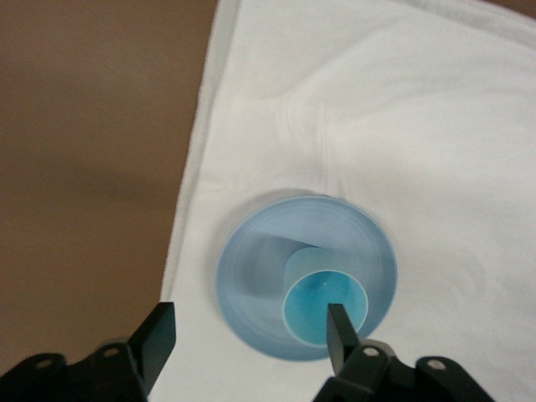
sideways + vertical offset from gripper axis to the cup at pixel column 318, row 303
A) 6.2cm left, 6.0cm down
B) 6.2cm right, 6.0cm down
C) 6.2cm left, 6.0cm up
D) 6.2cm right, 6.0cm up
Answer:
B)
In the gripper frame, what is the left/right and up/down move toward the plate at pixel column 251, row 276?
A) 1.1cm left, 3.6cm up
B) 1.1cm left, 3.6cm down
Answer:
B)
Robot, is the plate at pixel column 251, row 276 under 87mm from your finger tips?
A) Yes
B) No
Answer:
B)
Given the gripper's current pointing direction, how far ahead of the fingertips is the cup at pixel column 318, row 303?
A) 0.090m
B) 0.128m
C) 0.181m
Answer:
C)
